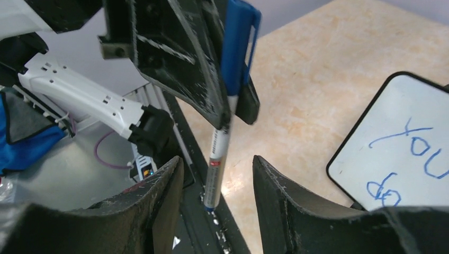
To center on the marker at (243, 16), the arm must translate right.
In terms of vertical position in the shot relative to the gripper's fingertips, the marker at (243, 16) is further up.
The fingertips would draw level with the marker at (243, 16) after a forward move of 12 mm.
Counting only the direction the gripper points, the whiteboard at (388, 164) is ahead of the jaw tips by 94 mm.
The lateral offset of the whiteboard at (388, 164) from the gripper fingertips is 246 mm right.
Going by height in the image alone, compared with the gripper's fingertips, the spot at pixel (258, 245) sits lower.
